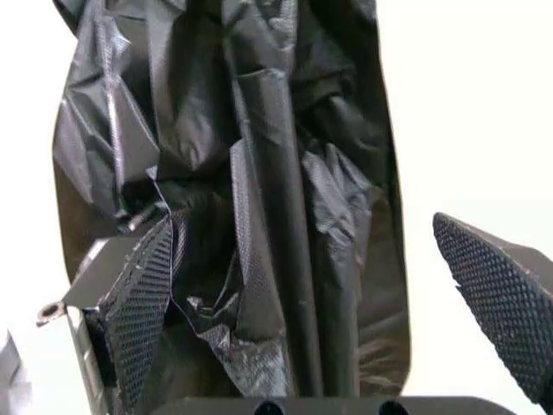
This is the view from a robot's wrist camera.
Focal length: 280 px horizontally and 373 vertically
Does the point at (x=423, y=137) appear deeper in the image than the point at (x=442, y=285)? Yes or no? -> No.
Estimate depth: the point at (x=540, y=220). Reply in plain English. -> Relative to the camera, the point at (x=540, y=220) sits at a depth of 26.3 cm.
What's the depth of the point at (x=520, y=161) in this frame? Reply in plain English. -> The image puts the point at (x=520, y=161) at a depth of 25.0 cm.
